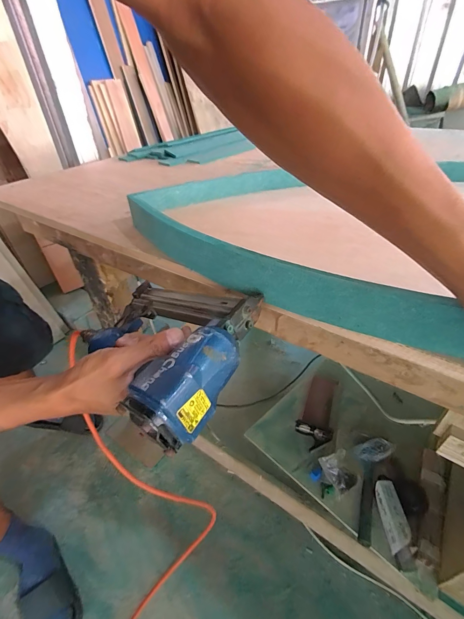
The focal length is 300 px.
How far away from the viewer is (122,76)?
174.2 cm

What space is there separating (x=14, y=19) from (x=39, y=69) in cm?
10.2

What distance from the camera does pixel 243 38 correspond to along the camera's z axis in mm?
164

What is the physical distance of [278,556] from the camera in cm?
80.1

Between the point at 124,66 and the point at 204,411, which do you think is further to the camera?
the point at 124,66

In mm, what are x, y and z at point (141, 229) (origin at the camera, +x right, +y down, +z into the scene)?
(-142, -126, 479)

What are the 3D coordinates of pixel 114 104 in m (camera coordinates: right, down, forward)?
(-0.657, -1.147, 1.700)

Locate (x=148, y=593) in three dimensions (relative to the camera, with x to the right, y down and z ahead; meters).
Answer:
(-0.202, 0.688, 0.737)

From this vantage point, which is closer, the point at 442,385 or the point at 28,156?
the point at 442,385

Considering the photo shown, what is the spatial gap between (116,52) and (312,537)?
2394mm

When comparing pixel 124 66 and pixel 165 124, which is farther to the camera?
pixel 165 124

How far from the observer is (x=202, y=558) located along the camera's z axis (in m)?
0.805

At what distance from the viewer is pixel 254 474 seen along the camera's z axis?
79.6 cm

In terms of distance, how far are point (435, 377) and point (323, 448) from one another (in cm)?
54.7

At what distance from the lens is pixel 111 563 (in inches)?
31.59

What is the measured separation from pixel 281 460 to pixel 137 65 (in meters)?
2.222

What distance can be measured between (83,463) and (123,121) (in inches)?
68.77

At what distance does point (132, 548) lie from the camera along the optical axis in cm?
83.3

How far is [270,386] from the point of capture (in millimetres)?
1200

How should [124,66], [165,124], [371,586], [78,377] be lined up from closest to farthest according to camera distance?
1. [78,377]
2. [371,586]
3. [124,66]
4. [165,124]

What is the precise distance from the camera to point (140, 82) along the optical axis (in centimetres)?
184.5

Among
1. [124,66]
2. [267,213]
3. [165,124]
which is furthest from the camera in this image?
[165,124]

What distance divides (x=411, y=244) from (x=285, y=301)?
0.131 m
